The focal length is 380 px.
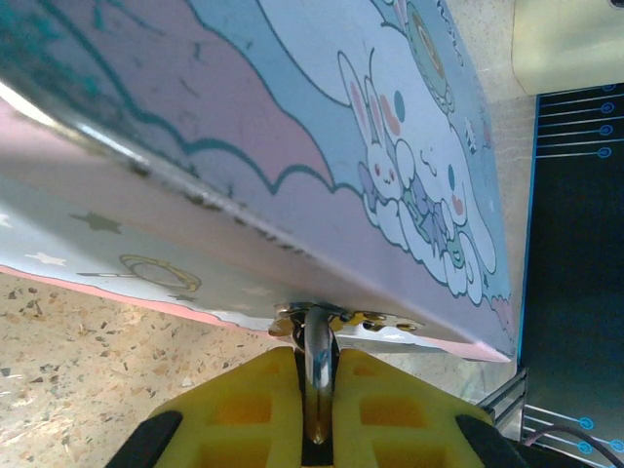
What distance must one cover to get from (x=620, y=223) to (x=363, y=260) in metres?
0.69

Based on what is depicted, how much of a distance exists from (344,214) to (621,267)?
2.267ft

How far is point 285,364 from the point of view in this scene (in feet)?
0.27

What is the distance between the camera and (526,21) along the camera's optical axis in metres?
0.48

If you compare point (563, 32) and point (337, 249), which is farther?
point (563, 32)

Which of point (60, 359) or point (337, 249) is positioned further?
point (60, 359)

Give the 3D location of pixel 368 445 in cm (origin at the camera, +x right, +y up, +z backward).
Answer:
(0.8, -3.1, -5.5)

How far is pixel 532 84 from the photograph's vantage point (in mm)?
520

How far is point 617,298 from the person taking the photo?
1.872ft

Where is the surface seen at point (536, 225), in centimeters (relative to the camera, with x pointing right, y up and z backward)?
(39.0, 1.4, -65.4)

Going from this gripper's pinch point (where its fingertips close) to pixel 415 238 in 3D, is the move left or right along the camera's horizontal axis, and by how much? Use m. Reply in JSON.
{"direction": "right", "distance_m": 0.023}

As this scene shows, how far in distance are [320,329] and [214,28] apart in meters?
0.06

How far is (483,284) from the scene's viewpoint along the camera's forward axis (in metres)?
0.12

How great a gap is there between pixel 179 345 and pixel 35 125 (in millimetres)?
128

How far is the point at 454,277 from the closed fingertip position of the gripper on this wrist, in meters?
0.04

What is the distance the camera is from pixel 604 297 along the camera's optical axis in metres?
0.58

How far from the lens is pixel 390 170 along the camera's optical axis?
83 millimetres

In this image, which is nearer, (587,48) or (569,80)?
(587,48)

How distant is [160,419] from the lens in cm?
6.1

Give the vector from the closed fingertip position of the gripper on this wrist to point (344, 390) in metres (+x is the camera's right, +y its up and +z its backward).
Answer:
(0.005, 0.004, 0.021)

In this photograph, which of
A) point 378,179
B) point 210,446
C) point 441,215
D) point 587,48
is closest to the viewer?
point 210,446

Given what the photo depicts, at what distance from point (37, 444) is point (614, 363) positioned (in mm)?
714

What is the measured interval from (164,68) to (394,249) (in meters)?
0.05

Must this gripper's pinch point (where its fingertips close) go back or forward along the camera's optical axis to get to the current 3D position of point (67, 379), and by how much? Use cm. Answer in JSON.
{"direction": "forward", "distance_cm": 2.5}

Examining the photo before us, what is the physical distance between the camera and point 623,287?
0.57 m

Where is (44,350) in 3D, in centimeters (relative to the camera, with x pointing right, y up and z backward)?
(-8.1, -3.5, -11.3)

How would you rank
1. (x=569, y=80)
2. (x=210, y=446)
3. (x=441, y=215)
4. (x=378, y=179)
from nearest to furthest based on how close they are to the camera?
(x=210, y=446), (x=378, y=179), (x=441, y=215), (x=569, y=80)
